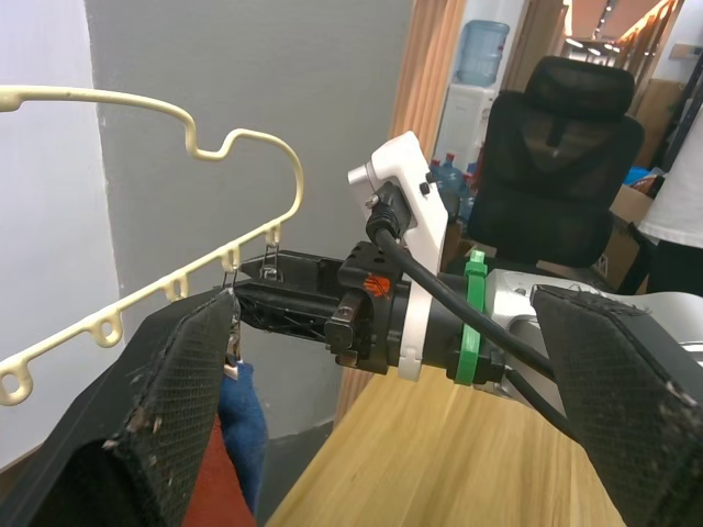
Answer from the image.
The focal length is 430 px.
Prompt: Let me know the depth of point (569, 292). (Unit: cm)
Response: about 9.3 centimeters

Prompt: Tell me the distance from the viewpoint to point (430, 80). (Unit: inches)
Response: about 15.4 inches

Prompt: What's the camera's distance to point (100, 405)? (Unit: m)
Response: about 0.060 meters

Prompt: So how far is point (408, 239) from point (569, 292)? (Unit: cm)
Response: about 10.9 centimeters

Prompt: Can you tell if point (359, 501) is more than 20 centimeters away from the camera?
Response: yes

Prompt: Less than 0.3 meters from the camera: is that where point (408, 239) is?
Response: yes

